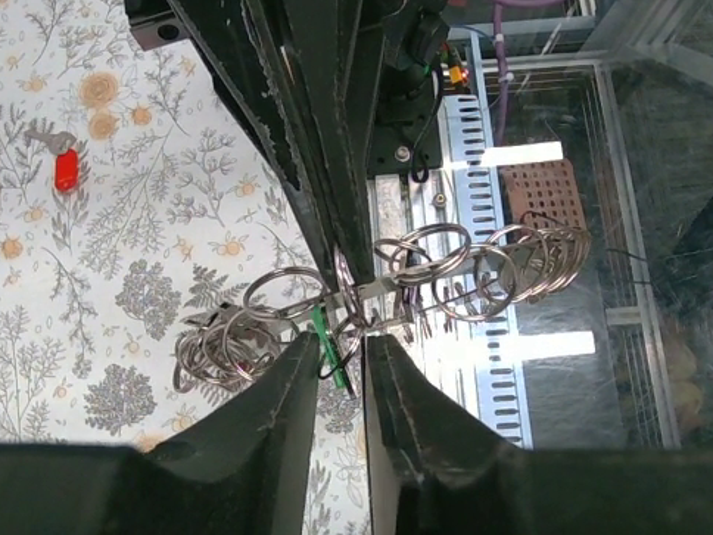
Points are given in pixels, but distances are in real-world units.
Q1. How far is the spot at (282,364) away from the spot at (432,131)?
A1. 0.446 m

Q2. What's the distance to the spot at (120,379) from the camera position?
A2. 0.491 m

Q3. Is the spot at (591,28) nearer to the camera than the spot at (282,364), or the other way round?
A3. the spot at (282,364)

